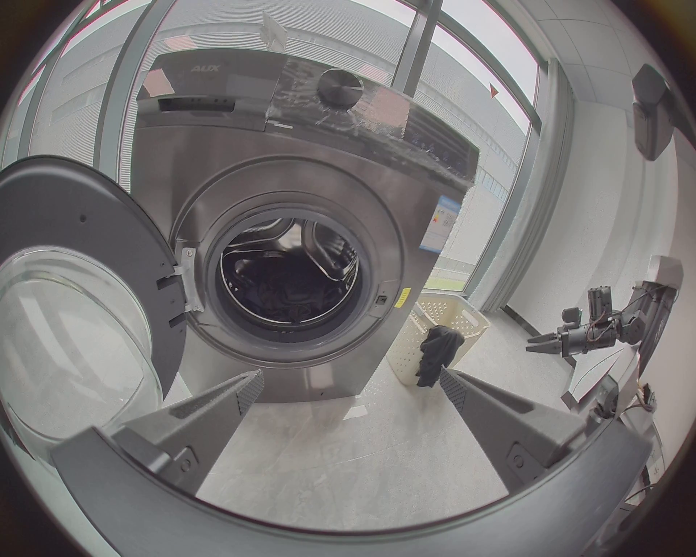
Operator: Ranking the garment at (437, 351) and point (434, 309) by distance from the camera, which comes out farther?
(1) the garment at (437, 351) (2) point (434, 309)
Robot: 2
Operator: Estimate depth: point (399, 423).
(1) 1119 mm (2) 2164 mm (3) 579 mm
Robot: 3
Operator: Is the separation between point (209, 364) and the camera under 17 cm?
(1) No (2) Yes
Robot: 1
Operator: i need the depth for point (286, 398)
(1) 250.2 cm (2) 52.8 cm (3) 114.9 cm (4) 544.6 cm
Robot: 2
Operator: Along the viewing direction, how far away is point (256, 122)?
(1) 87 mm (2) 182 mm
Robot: 2
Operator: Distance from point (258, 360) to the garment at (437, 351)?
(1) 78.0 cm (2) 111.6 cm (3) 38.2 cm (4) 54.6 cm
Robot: 4
